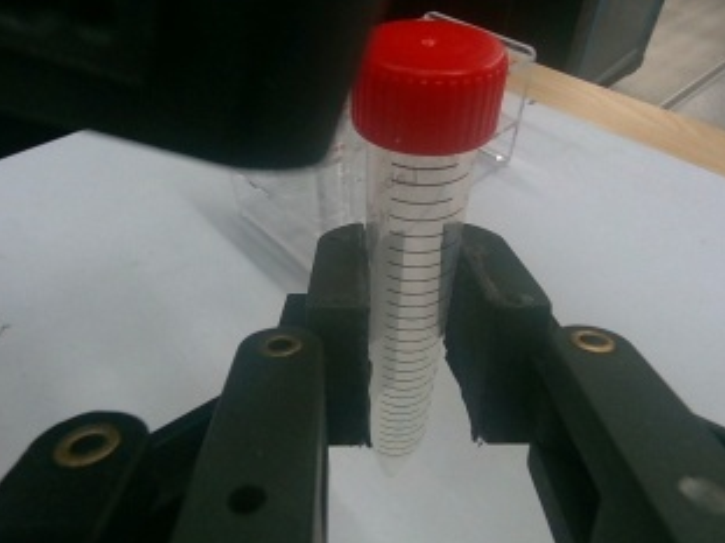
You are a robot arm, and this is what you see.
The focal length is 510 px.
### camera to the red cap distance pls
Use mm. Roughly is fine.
55

